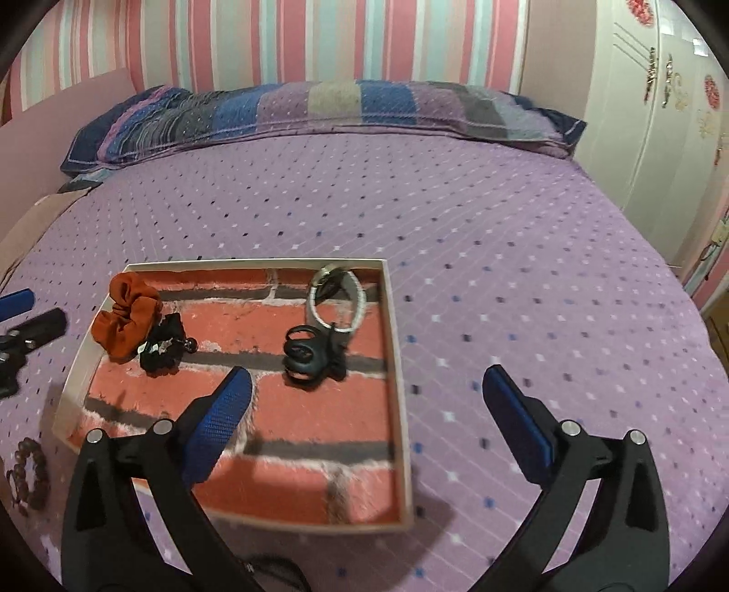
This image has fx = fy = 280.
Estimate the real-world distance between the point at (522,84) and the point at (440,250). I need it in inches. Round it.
That's roughly 56 inches.
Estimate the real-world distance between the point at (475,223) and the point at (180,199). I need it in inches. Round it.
That's roughly 21 inches.
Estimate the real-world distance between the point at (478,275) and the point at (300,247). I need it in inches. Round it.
That's roughly 9 inches.
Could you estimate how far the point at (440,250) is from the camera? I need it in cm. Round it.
Roughly 35 centimeters from the viewpoint.
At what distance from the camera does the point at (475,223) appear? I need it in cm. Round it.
It's about 40 centimeters away.
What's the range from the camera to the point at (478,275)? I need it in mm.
317 millimeters from the camera.
